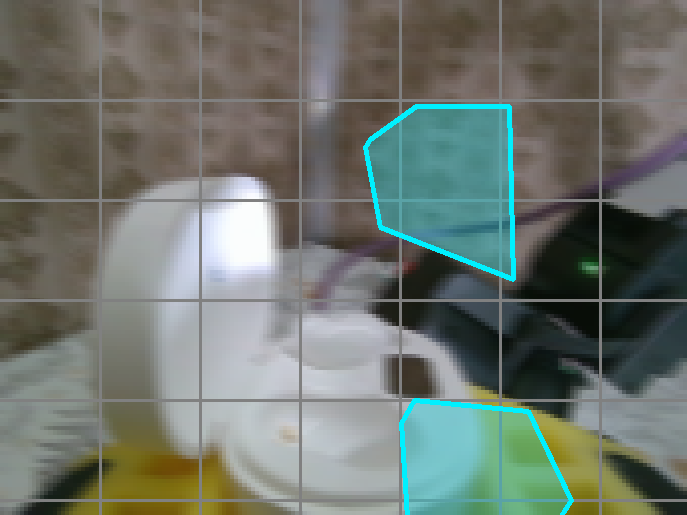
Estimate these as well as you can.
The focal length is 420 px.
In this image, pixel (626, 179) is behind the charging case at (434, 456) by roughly 182 millimetres.
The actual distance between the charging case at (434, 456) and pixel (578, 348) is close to 173 millimetres.
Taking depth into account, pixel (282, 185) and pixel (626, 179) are 678 millimetres apart.
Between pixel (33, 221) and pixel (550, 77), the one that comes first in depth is pixel (33, 221).
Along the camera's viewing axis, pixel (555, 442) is 66 millimetres out.
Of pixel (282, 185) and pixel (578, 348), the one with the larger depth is pixel (282, 185).
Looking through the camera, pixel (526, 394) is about 217 millimetres away.
